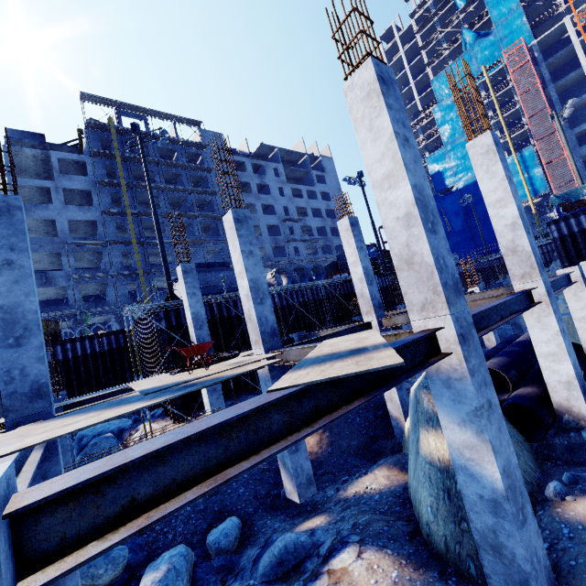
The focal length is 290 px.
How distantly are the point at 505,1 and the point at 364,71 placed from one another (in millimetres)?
74579

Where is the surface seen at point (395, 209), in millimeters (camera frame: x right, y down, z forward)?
(1535, -1260, 4406)

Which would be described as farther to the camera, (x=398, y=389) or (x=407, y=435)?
(x=398, y=389)

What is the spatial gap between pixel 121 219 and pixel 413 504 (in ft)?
139

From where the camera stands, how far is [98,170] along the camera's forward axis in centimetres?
3769

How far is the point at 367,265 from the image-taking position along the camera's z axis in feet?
37.3

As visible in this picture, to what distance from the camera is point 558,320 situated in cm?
702

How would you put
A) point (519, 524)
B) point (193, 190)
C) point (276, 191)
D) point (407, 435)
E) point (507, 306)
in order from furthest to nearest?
point (276, 191), point (193, 190), point (407, 435), point (507, 306), point (519, 524)

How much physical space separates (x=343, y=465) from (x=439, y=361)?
27.9 ft

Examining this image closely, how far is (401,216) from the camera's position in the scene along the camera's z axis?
434 centimetres

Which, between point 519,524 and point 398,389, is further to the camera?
point 398,389

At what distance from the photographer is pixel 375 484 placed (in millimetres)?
8078

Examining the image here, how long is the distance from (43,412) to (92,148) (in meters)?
42.4

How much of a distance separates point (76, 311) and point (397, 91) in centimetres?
3681

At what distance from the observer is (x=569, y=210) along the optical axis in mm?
20719

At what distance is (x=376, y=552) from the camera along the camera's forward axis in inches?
211

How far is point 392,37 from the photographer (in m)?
71.7

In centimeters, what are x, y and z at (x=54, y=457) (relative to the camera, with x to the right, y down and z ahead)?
(-406, 280, 499)

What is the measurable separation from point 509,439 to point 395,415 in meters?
7.19

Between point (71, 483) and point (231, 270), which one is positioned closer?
point (71, 483)

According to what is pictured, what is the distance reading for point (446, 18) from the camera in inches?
2416

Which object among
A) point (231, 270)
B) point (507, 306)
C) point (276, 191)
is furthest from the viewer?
point (276, 191)

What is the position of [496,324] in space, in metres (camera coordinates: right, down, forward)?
(3.71, 0.58, 5.34)
